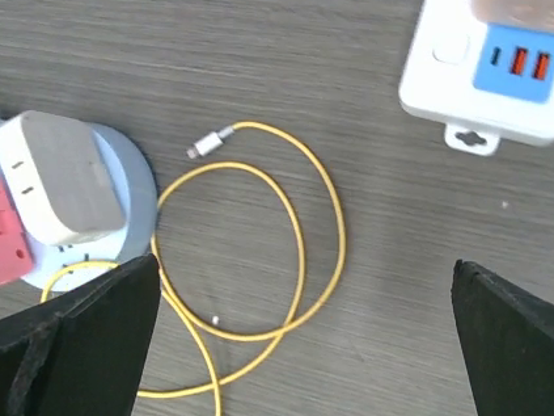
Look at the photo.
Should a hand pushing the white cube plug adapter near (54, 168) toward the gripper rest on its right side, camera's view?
no
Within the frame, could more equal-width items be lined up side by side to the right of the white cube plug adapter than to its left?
yes
